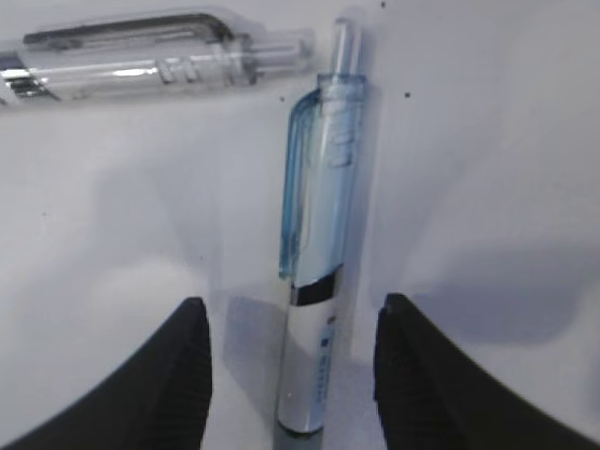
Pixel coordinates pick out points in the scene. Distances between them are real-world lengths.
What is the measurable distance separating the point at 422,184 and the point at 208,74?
0.181 ft

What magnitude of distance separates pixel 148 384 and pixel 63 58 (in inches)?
2.85

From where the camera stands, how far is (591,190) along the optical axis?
4.93 inches

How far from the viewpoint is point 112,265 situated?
0.130 metres

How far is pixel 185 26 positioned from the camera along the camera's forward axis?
0.112 metres

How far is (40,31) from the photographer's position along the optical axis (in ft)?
0.379

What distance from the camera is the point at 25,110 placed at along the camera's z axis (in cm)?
12.0

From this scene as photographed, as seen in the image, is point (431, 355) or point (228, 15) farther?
point (228, 15)

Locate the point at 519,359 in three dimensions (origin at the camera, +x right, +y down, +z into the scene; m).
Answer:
(0.055, 0.034, 0.136)

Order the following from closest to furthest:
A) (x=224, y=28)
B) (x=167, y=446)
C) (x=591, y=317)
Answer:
(x=167, y=446) → (x=224, y=28) → (x=591, y=317)

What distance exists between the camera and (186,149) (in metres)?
0.122

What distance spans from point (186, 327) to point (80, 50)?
63mm

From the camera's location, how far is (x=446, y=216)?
0.416 ft

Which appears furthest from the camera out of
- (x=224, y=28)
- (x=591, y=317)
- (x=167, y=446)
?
(x=591, y=317)

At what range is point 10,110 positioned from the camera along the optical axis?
4.74 inches

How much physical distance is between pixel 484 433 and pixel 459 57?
0.081m

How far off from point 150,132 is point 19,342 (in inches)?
2.51

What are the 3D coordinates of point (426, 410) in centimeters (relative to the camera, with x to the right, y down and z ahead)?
(2.0, 2.9, 8.5)

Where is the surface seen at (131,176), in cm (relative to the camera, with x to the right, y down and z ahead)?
(-4.0, -1.2, 12.4)

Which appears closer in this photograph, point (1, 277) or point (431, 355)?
point (431, 355)

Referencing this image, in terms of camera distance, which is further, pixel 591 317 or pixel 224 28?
pixel 591 317

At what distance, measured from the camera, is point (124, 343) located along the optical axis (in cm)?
13.5

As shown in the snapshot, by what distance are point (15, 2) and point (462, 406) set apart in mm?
119
